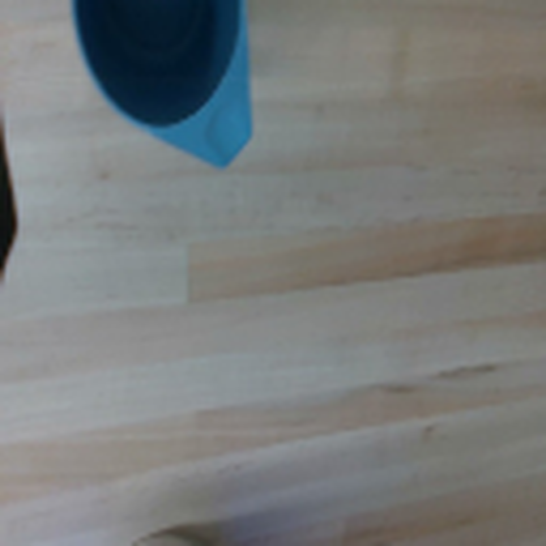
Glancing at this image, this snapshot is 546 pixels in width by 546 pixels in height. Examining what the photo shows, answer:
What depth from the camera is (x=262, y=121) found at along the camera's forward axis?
37.3 cm

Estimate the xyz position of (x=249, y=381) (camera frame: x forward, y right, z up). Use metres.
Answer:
(0.436, -0.020, -0.068)

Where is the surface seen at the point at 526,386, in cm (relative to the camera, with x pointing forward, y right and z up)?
(51.9, 24.7, -8.4)

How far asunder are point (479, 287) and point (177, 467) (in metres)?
0.287

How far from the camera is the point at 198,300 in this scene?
40.2 cm

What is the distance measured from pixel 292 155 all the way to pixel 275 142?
0.015 meters

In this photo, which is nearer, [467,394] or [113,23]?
[113,23]

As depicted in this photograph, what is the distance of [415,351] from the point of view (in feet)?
1.546

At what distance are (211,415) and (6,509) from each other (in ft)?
0.541

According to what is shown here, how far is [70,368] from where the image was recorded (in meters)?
0.391

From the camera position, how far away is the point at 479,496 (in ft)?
1.800

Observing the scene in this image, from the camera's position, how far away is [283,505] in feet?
1.587

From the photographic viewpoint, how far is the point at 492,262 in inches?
18.24

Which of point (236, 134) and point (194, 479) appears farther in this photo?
point (194, 479)

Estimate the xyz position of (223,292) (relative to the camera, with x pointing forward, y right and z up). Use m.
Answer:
(0.405, -0.038, -0.012)

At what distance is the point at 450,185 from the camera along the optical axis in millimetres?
429

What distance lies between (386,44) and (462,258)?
0.158m

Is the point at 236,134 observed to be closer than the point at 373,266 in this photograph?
Yes

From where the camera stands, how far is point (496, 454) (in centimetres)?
53.7

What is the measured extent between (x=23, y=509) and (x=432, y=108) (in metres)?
0.393

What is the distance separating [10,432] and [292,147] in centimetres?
26.1
